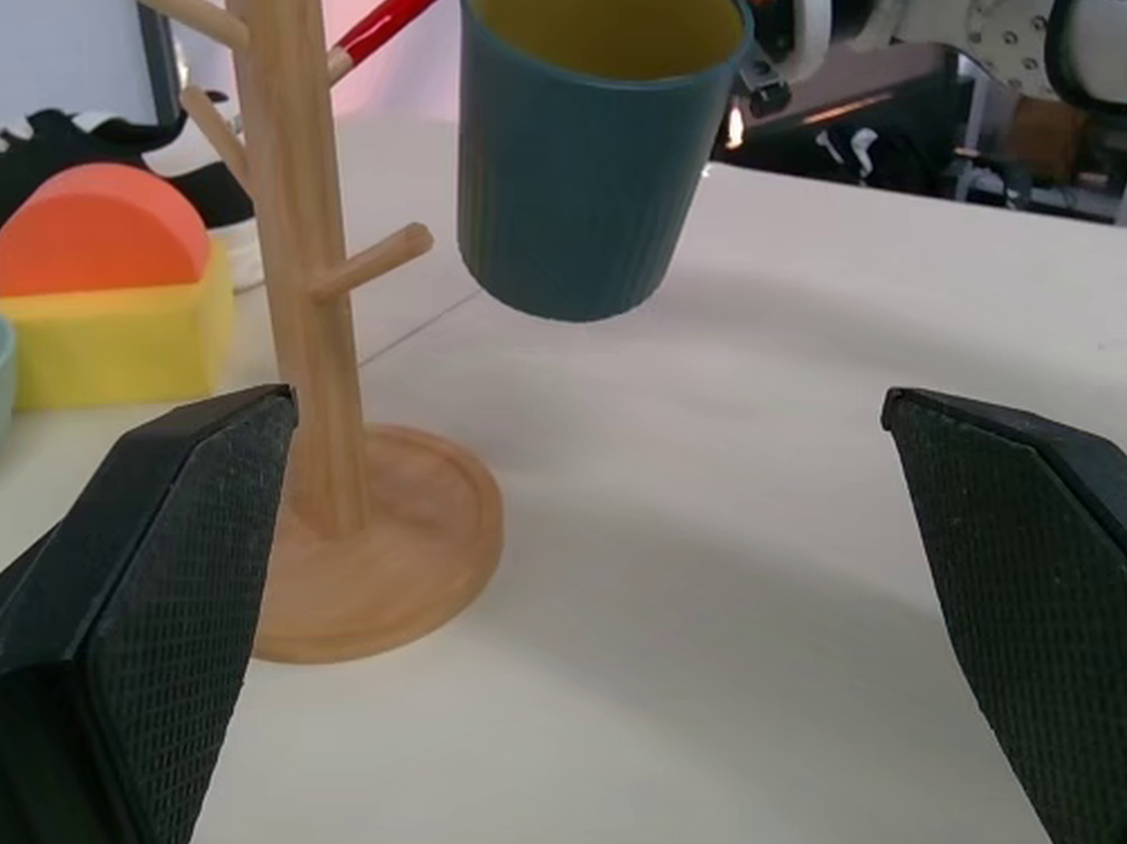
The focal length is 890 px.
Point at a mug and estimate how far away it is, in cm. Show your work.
Position in the image: (575, 180)
Endpoints: (461, 124), (719, 127)
Span in the image = √((719 − 461)² + (127 − 124)²) = 258 px
Real span ≈ 7.3 cm
Distance = focal length × real span ÷ span in the image = 890 × 7.3 ÷ 258 = 25.2 cm
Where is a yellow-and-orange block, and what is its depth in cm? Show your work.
Position in the image: (113, 283)
Endpoints: (103, 164), (118, 403)
Span in the image = √((118 − 103)² + (403 − 164)²) = 239 px
Real span ≈ 11.9 cm
Distance = focal length × real span ÷ span in the image = 890 × 11.9 ÷ 239 = 44.3 cm
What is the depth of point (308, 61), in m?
0.243
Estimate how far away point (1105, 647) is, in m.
0.065
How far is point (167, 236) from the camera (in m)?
0.430
